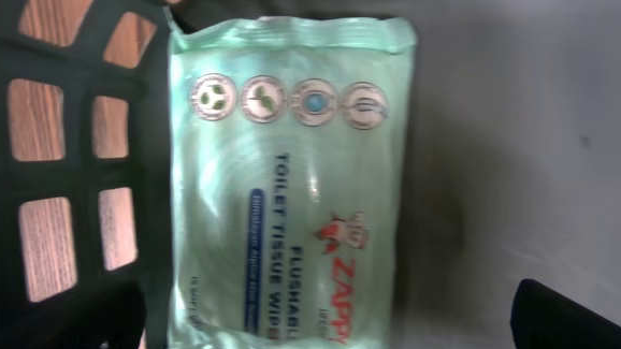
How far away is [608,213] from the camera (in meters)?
0.111

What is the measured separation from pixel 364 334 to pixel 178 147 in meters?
0.084

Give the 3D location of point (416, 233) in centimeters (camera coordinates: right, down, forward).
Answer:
(3.7, 2.1, 12.2)

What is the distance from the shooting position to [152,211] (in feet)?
0.404

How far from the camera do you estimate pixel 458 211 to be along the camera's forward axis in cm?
11.9

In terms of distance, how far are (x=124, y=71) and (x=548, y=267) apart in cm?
15.4

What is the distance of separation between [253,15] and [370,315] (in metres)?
0.105

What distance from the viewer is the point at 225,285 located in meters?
0.109

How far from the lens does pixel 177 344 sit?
12.1 centimetres

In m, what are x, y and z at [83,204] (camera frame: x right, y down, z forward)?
(-0.065, 0.009, 0.102)

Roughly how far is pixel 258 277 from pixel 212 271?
0.015m

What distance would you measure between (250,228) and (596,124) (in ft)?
0.385

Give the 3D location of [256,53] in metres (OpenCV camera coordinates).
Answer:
(-0.016, -0.037, 0.107)

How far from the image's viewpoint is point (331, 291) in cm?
10.7

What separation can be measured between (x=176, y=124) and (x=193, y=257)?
42 mm

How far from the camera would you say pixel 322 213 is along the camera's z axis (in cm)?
10.6

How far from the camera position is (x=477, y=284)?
4.71 inches

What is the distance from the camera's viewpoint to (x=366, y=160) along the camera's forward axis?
107mm
